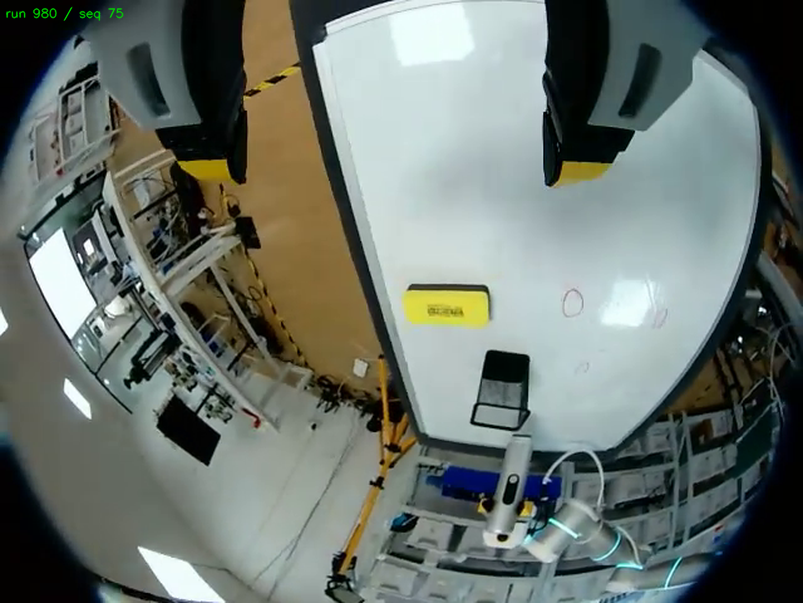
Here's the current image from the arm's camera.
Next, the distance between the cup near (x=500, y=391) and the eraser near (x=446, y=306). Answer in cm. 14.2 cm
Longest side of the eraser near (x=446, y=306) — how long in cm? 11.0 cm end to end.
